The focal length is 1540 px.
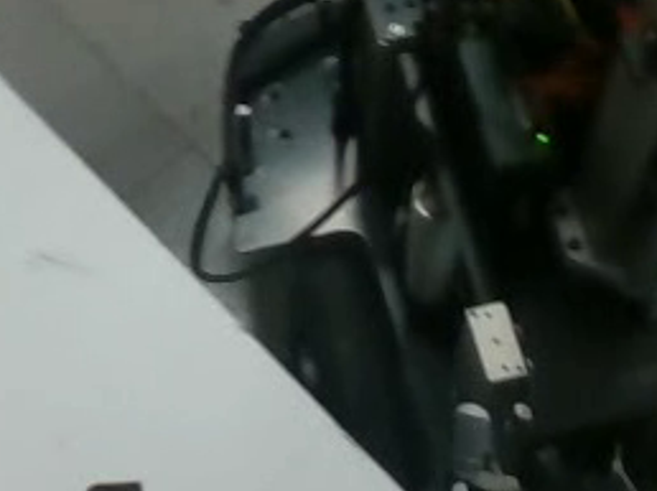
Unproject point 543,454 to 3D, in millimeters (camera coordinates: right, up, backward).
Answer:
(118, -115, -858)

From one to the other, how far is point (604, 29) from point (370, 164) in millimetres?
215

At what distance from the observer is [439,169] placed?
2.821 ft

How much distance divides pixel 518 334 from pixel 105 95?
19.46 inches

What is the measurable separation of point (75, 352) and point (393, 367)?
1.437ft

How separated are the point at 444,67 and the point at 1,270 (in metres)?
0.375

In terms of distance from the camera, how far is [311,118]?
40.93 inches

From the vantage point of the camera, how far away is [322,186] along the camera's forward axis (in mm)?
1022

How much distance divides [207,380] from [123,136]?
0.690m

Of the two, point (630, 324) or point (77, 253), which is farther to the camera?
point (630, 324)

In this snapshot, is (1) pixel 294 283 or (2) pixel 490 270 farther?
(1) pixel 294 283

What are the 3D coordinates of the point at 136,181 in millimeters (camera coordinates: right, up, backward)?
(-147, 49, -1174)

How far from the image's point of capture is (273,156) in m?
1.029

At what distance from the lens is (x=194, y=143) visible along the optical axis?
1.188 meters

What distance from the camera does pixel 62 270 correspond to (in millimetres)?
539

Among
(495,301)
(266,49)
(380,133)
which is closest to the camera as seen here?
(495,301)

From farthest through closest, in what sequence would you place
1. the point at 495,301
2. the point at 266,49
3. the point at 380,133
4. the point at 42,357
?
the point at 266,49, the point at 380,133, the point at 495,301, the point at 42,357

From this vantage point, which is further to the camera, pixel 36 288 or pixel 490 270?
pixel 490 270

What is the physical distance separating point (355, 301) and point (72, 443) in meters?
0.463

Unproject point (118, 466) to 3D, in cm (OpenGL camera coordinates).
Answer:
(-7.0, -7.4, -51.0)

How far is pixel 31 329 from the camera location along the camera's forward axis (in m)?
0.530

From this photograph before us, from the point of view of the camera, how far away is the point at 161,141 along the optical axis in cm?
118.9

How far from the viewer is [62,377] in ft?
1.717
